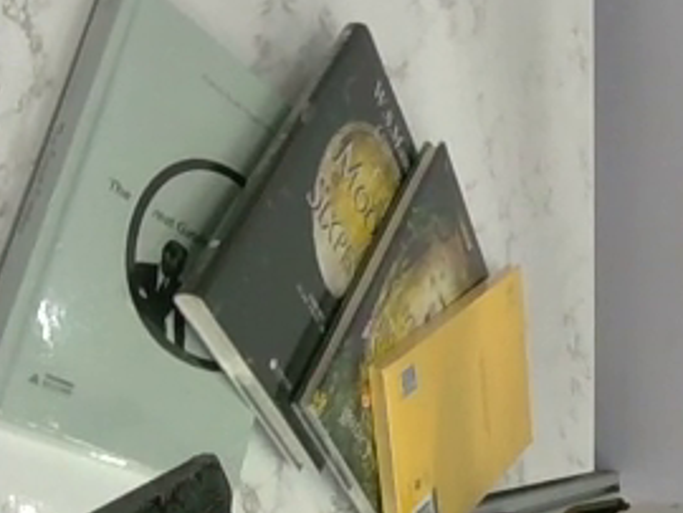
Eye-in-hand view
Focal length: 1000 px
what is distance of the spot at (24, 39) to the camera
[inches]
Depth: 18.9 in.
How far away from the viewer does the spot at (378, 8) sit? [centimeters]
It's 68.0 cm away.
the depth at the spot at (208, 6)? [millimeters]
That's 564 mm.
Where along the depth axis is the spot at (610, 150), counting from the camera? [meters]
About 0.959 m from the camera.
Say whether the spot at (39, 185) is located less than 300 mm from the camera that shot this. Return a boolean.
False
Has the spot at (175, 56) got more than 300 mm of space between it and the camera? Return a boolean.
True
